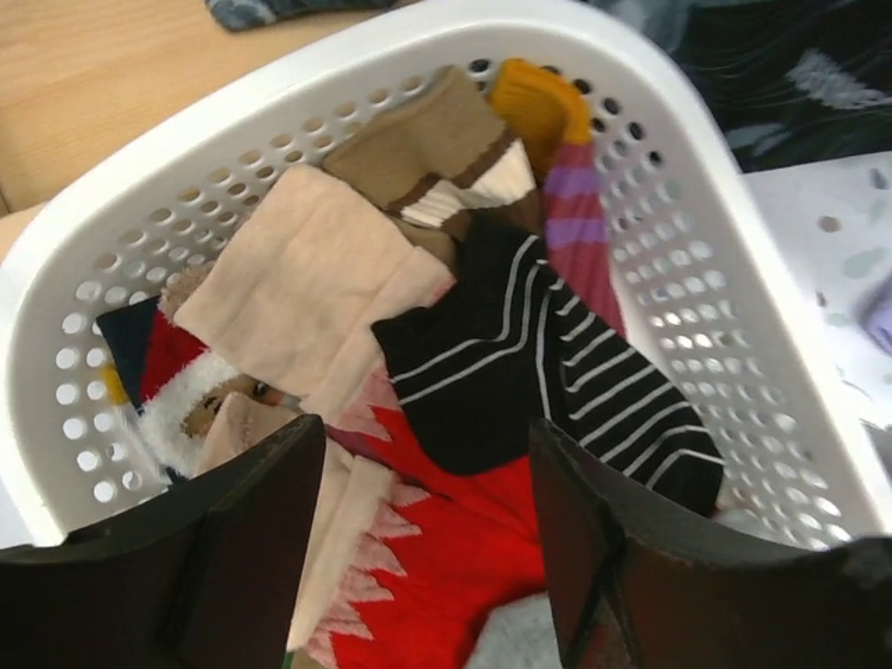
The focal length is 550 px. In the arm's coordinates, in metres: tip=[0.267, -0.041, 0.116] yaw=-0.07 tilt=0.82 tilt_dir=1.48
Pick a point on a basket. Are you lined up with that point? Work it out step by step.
Basket: at (714, 307)
Where the gripper would land if it went straight down: (426, 402)
Gap right in the picture ≈ 0.105 m
Gap up in the picture ≈ 0.035 m
Picture right, in the arm's axes = (cos(yaw), sin(yaw)) = (cos(-0.07), sin(-0.07)) = (0.998, -0.070)
Picture up, in the arm's axes = (-sin(yaw), cos(yaw)) = (0.070, 0.998)
Move = gap right × picture right + gap up × picture up = 0.105 × (0.998, -0.070) + 0.035 × (0.070, 0.998) = (0.107, 0.028) m
Target = tip + move = (0.267, -0.041) + (0.107, 0.028) = (0.374, -0.013) m
Length of the move = √(0.107² + 0.028²) = 0.111 m
Lined up (within 0.02 m)? 0.111 ≥ 0.02, so no
